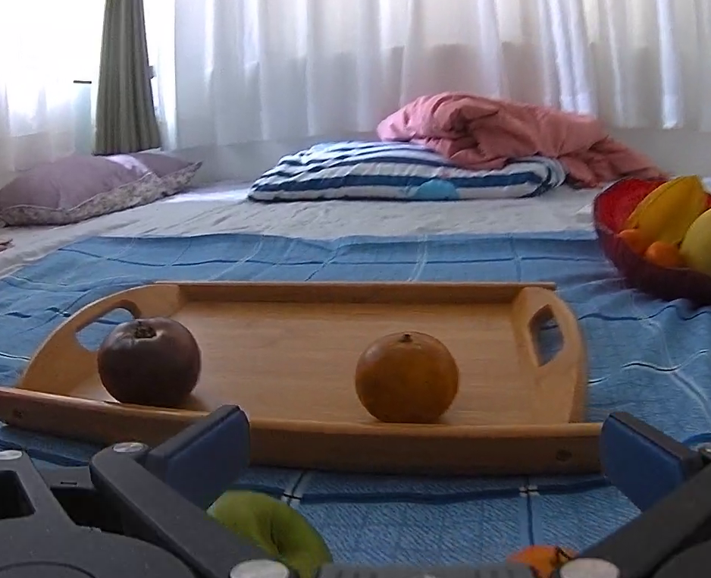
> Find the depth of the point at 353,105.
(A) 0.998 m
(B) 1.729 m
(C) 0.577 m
(B)
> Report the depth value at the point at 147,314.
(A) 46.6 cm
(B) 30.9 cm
(A)
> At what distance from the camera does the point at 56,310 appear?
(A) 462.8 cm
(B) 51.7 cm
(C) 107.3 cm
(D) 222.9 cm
(B)
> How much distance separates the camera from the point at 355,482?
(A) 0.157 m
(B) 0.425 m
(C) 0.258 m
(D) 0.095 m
(C)
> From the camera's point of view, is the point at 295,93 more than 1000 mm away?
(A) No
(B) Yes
(B)
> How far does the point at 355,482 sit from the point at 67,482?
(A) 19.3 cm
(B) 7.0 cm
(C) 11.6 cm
(A)
